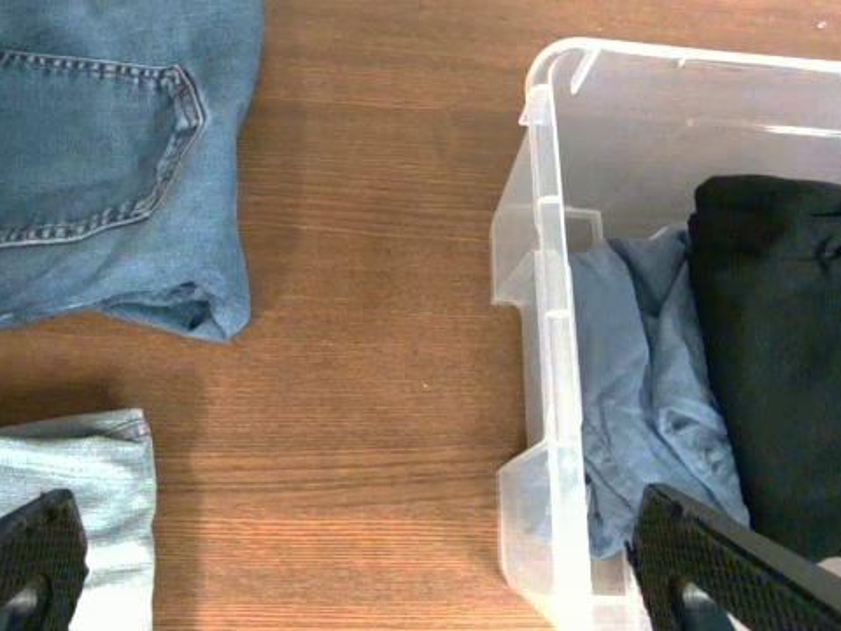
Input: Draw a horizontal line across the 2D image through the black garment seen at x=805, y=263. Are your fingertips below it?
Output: Yes.
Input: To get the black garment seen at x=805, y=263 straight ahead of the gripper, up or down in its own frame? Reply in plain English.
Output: In gripper coordinates, pointing straight at the black garment seen at x=805, y=263 requires the gripper to move down.
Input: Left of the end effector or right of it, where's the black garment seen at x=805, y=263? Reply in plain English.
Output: Easy: right.
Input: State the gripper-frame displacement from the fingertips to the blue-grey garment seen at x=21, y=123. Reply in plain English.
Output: That's 0.21 metres to the left, 0.03 metres up and 0.29 metres forward.
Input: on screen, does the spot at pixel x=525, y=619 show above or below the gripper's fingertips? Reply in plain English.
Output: In the frame, the spot at pixel x=525, y=619 is below the gripper's fingertips.
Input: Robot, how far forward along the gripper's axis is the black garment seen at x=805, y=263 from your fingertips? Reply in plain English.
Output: Roughly 0.23 metres.
